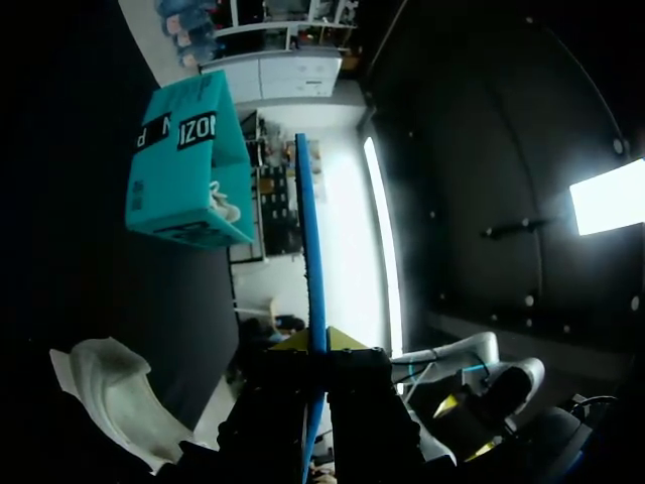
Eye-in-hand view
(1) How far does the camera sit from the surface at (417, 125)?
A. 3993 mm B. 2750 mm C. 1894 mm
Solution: B
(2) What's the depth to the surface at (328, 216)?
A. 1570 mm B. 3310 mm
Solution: B
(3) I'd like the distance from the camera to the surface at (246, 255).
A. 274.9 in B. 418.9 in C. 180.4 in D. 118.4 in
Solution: D
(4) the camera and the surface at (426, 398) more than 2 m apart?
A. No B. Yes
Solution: B
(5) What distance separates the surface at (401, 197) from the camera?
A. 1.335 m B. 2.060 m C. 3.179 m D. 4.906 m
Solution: C
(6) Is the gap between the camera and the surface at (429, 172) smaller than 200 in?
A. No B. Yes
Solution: B
